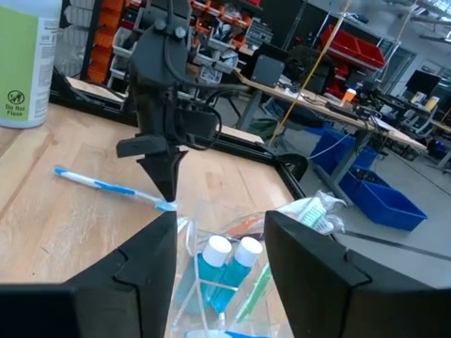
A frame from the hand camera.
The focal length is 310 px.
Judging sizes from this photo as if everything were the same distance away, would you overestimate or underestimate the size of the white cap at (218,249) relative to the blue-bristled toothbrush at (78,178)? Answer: overestimate
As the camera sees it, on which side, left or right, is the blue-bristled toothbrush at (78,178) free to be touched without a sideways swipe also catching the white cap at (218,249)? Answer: left
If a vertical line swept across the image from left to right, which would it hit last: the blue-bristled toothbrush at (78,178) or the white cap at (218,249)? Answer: the white cap
